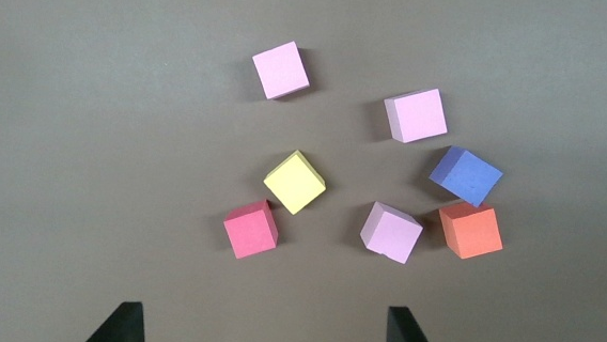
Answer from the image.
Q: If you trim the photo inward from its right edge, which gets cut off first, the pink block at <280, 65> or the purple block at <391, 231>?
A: The purple block
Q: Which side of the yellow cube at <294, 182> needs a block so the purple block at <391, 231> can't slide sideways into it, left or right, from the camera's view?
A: Right
